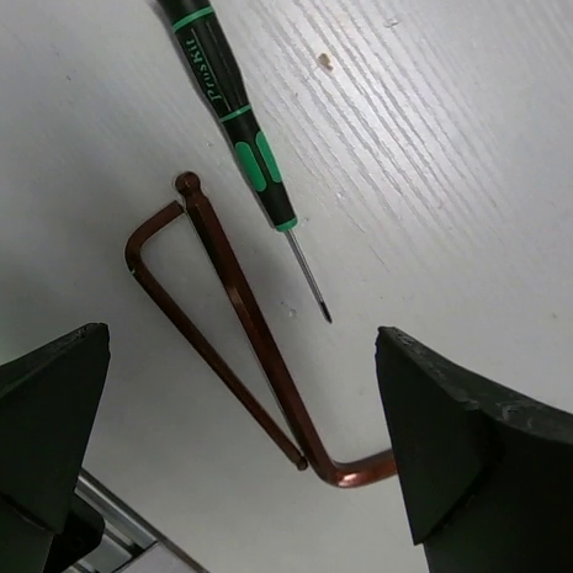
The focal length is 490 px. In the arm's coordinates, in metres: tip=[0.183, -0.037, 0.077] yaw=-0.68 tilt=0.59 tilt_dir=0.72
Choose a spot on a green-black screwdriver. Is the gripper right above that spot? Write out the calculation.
Green-black screwdriver: at (185, 3)
Where the gripper would land: (229, 277)
Offset right in the image ≈ -0.013 m
Offset up in the image ≈ 0.102 m
Image right, in the arm's axes = (cos(yaw), sin(yaw)) = (cos(-0.68), sin(-0.68)) = (0.778, -0.629)
Image up, in the arm's axes = (-sin(yaw), cos(yaw)) = (0.629, 0.778)
Move = offset right * image right + offset up * image up = -0.013 * (0.778, -0.629) + 0.102 * (0.629, 0.778) = (0.054, 0.088) m
Target = tip + move = (0.183, -0.037) + (0.054, 0.088) = (0.237, 0.051) m
Length of the move = sqrt(0.054^2 + 0.088^2) = 0.103 m
Lined up (within 0.02 m)? 0.103 >= 0.02, so no
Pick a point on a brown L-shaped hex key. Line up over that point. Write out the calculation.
Brown L-shaped hex key: at (366, 471)
Where the gripper would land: (229, 277)
Offset right in the image ≈ 0.068 m
Offset up in the image ≈ -0.105 m
Image right, in the arm's axes = (cos(yaw), sin(yaw)) = (cos(-0.68), sin(-0.68)) = (0.778, -0.629)
Image up, in the arm's axes = (-sin(yaw), cos(yaw)) = (0.629, 0.778)
Move = offset right * image right + offset up * image up = 0.068 * (0.778, -0.629) + (-0.105) * (0.629, 0.778) = (-0.013, -0.124) m
Target = tip + move = (0.183, -0.037) + (-0.013, -0.124) = (0.170, -0.161) m
Length of the move = sqrt((-0.013)^2 + (-0.124)^2) = 0.125 m
Already lined up (within 0.02 m)? 0.125 >= 0.02, so no
